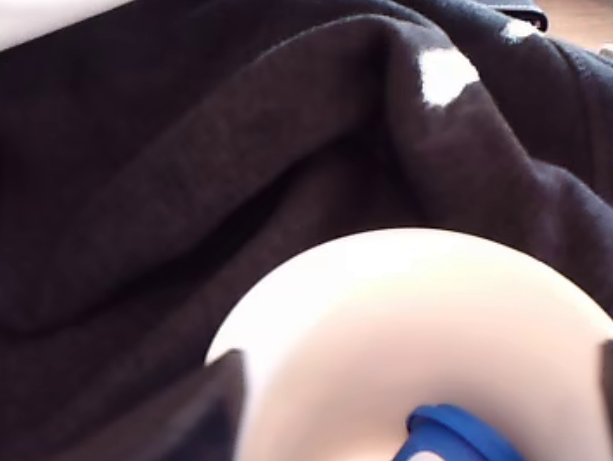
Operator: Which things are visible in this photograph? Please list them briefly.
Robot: Dark cloth, pale rounded object, blue object, dark gripper tips
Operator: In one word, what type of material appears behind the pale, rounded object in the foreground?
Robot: Cloth
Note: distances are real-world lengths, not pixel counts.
Operator: Tell me how far it is between the spot at pixel (582, 401) and the spot at pixel (542, 97).
Robot: It comes to 159 millimeters.
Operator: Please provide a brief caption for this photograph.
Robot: Pale rounded object before dark cloth
Operator: how far the point at (347, 292) from the spot at pixel (97, 96)
Robot: They're about 144 millimeters apart.
Operator: Compute the depth of the point at (347, 292) in camera coordinates.
Robot: It's 163 millimeters away.
